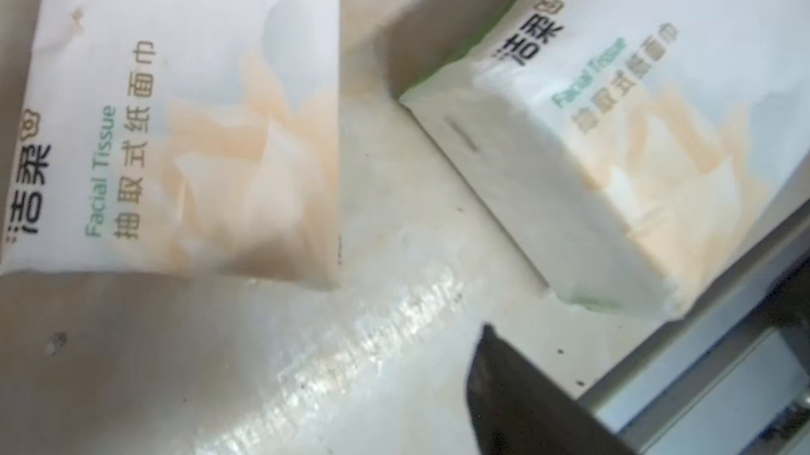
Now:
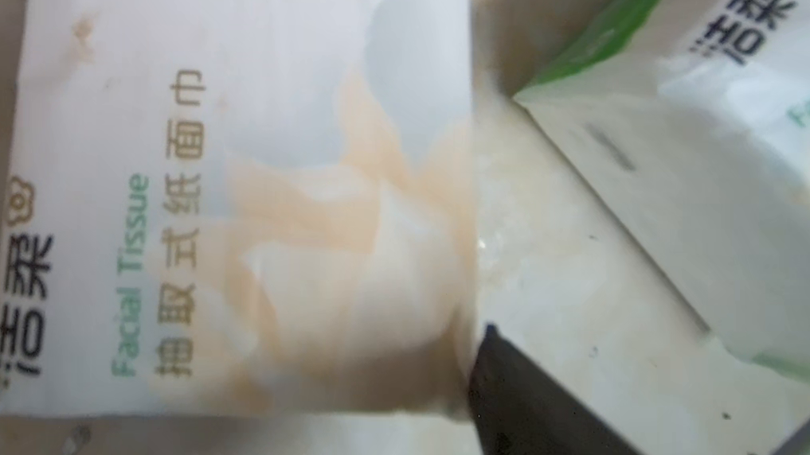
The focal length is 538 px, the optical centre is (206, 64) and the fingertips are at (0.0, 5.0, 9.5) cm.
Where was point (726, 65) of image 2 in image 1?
[513, 66]
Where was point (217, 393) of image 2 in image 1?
[155, 252]
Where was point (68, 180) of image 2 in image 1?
[63, 110]
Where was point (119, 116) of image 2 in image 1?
[98, 69]
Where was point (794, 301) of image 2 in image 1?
[579, 242]
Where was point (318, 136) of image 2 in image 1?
[228, 86]
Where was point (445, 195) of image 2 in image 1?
[315, 134]
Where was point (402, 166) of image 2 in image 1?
[284, 110]
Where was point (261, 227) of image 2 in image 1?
[188, 142]
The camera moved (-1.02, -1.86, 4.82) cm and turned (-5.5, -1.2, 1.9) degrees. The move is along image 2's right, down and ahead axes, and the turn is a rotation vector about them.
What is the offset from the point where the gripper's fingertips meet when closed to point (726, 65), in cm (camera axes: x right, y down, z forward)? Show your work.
In image 1: (513, 66)
Lens distortion: small
Corrected for the turn = (513, 66) rotated by (5.5, 1.2, -1.9) degrees = (529, 3)
Parallax in x = 529 - 726 = -197 px
Pixels from centre = 529 - 206 = 323 px
Depth = (focal length * move right - pixels from centre * move ahead) / parallax = (538 * (-1.02) - 323 * 4.82) / (-197) = (-548.76 - 1556.86) / (-197) = -2105.62 / (-197) = 10.7 cm
Right of the camera = (x - centre x) * depth / focal length = (726 - 206) * 10.7 / 538 = 10.3 cm
Down from the camera = (y - centre y) * depth / focal length = (65 - 64) * 10.7 / 538 = 0.0 cm
From the fingertips = (right, down, depth) - fingertips = (10.3, 0.0, 10.7) - (0.0, 5.0, 9.5) = (10.3, -5.0, 1.2) cm
Would closing now pinch that exact spot? no
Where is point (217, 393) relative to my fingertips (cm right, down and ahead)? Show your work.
In image 1: (155, 252)
Lens distortion: small
Corrected for the turn = (155, 252) rotated by (5.5, 1.2, -1.9) degrees = (173, 197)
Parallax in y = 197 - 393 = -196 px
Pixels from centre = 197 - 64 = 133 px
Depth = (focal length * move down - pixels from centre * move ahead) / parallax = (538 * (-1.86) - 133 * 4.82) / (-196) = (-1000.68 - 641.06) / (-196) = -1641.74 / (-196) = 8.4 cm
Right of the camera ~ 0.2 cm
Down from the camera ~ 4.8 cm
From the fingertips = (right, down, depth) - fingertips = (0.2, 4.8, 8.4) - (0.0, 5.0, 9.5) = (0.2, -0.2, -1.1) cm
Would closing now pinch that exact spot? yes
